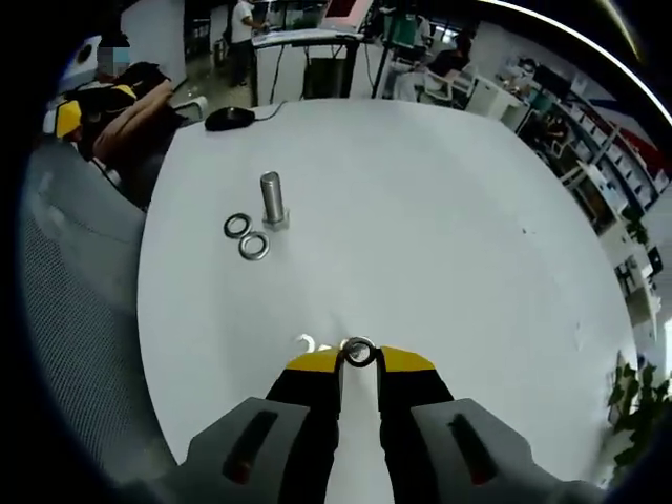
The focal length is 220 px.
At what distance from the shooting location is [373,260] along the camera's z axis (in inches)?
9.52

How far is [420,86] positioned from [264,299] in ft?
7.53

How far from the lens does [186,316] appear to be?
175 millimetres

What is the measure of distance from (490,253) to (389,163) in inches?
8.43

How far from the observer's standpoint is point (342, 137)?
1.202ft

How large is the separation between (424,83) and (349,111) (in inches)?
73.87

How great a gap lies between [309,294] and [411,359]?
13.8cm

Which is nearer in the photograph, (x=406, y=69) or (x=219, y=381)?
(x=219, y=381)

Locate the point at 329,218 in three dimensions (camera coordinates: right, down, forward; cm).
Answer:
(-2.5, -3.8, 26.3)

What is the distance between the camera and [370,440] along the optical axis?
0.477ft

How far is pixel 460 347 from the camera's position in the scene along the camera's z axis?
0.20 metres

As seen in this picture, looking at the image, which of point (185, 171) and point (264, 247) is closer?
point (264, 247)

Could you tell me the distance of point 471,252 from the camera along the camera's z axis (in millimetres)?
273

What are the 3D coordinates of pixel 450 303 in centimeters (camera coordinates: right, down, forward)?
(11.3, 6.0, 22.8)

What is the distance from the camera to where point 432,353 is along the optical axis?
0.646 feet

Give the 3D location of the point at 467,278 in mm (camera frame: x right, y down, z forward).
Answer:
(146, 34, 249)

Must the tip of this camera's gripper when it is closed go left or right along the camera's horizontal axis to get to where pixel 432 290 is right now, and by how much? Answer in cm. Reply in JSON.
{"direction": "right", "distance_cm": 8.0}

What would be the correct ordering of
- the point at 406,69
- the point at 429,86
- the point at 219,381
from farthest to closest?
the point at 429,86
the point at 406,69
the point at 219,381

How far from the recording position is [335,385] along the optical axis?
77mm

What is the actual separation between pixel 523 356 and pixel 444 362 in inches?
5.29

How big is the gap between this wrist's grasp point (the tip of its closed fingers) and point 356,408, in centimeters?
9.1

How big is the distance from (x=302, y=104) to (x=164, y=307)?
0.49 meters

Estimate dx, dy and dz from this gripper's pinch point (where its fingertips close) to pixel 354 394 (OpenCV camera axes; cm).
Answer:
(-0.8, 7.1, 4.1)

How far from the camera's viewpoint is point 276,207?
22.0 cm

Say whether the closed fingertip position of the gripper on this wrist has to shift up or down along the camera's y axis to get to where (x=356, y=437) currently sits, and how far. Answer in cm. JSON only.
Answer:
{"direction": "down", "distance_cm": 11.0}

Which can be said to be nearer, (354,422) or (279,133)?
(354,422)

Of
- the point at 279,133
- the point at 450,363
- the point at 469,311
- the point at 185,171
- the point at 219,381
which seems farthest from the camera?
the point at 279,133
